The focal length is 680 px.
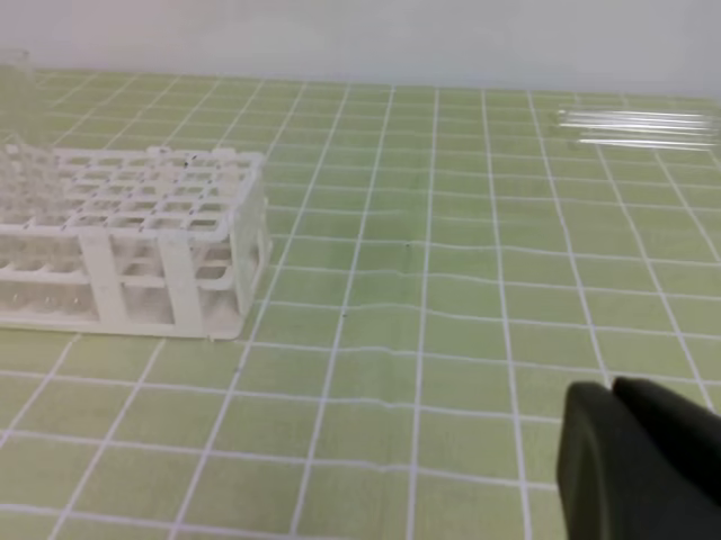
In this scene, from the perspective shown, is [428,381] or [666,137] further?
[666,137]

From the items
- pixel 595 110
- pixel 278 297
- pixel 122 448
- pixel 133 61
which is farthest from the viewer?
pixel 133 61

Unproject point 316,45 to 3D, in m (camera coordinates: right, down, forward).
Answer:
(-0.037, -0.266, 0.754)

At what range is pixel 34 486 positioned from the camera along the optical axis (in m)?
0.291

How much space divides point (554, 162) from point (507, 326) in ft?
0.788

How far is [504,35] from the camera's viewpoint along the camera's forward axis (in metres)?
0.721

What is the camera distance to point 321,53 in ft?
2.484

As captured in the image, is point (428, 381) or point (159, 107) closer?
point (428, 381)

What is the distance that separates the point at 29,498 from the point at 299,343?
0.147 meters

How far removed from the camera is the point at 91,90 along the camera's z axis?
0.724 meters

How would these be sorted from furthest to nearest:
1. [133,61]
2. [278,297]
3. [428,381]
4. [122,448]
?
[133,61] → [278,297] → [428,381] → [122,448]

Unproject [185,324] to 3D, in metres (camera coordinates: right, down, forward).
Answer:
(-0.089, 0.020, 0.370)

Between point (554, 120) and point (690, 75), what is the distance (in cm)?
17.2

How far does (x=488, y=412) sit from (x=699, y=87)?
0.545 metres

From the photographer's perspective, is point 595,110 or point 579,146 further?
point 595,110

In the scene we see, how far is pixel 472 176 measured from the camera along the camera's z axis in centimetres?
55.1

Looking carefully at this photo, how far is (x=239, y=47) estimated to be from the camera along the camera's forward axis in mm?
767

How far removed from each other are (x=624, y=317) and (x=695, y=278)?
0.232 ft

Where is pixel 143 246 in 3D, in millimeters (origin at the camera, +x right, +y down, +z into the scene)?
(-104, -21, 349)

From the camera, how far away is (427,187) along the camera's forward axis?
535 mm

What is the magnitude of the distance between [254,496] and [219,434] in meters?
0.040

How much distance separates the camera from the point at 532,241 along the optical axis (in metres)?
0.466

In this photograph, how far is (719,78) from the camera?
0.701m
